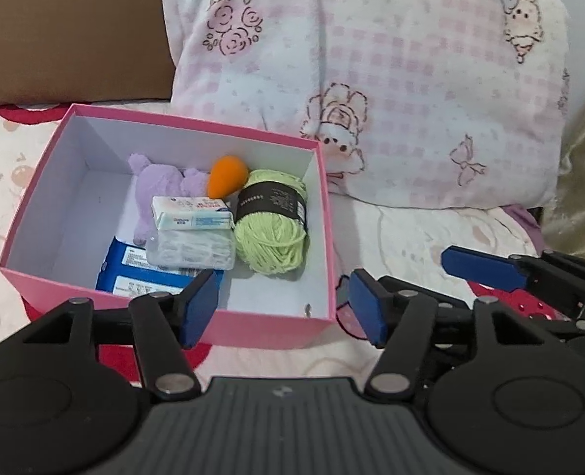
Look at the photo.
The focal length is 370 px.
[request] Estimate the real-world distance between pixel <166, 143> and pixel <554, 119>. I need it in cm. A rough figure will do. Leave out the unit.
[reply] 61
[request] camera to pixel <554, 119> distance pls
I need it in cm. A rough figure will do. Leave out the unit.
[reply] 49
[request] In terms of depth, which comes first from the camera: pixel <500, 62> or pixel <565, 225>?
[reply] pixel <500, 62>
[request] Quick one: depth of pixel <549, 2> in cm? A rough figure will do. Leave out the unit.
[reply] 39
